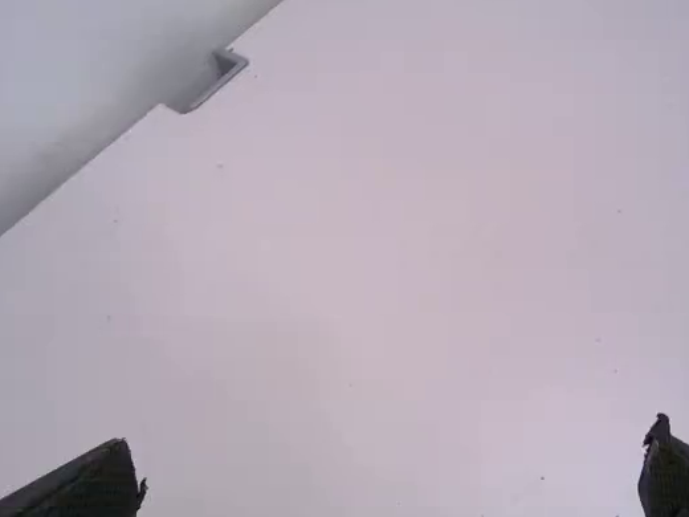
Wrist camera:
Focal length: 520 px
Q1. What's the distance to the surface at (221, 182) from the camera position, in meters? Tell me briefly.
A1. Roughly 0.334 m from the viewpoint.

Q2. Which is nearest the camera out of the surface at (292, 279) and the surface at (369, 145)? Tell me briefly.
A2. The nearer one is the surface at (292, 279).

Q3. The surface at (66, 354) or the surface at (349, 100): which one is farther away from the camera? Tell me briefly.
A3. the surface at (349, 100)

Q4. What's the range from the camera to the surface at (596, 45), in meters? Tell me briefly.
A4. Maybe 0.338 m.

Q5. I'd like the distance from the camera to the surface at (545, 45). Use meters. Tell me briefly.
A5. About 0.347 m from the camera.

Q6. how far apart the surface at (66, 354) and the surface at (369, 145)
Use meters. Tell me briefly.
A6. About 0.209 m.

